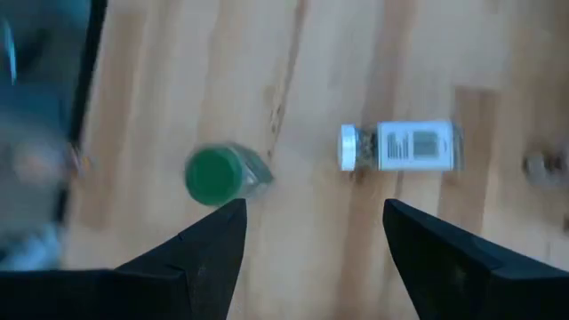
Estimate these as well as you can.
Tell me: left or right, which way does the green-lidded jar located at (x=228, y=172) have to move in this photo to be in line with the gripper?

Right.

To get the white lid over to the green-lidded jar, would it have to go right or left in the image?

Left.

